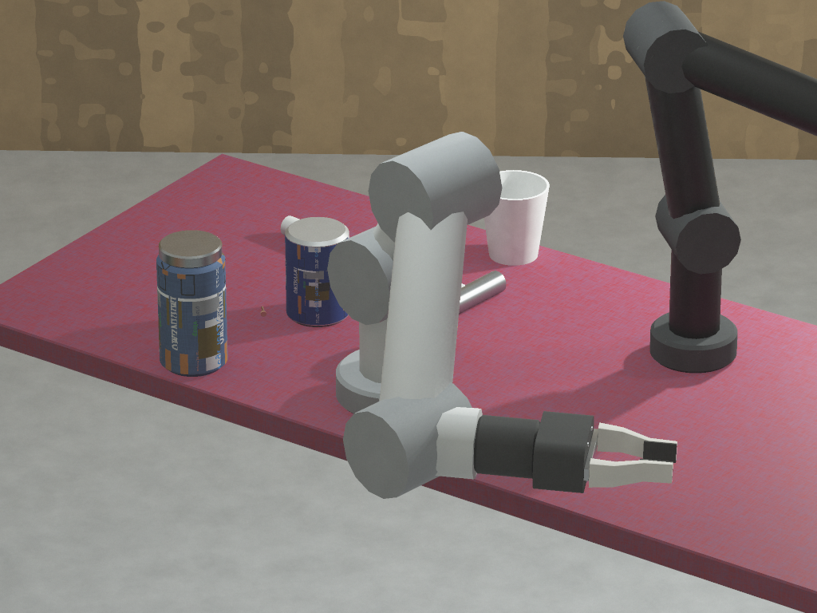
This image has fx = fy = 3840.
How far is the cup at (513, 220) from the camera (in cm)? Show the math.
True size ≈ 11.6 cm
Endpoints: (506, 264), (522, 171)
Size in pixels = √((522 - 506)² + (264 - 171)²) = 94 px
Depth = focal length × true size / size in pixels = 3840 × 11.6 / 94 = 473.9 cm
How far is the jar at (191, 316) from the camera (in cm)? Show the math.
True size ≈ 16.5 cm
Endpoints: (190, 230), (193, 376)
Size in pixels = √((193 - 190)² + (376 - 230)²) = 146 px
Depth = focal length × true size / size in pixels = 3840 × 16.5 / 146 = 434.0 cm
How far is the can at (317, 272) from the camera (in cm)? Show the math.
True size ≈ 12.6 cm
Endpoints: (317, 217), (317, 326)
Size in pixels = 326 - 217 = 109 px
Depth = focal length × true size / size in pixels = 3840 × 12.6 / 109 = 443.9 cm
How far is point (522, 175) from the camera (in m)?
4.61
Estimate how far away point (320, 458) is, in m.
5.91
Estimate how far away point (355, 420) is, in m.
4.00
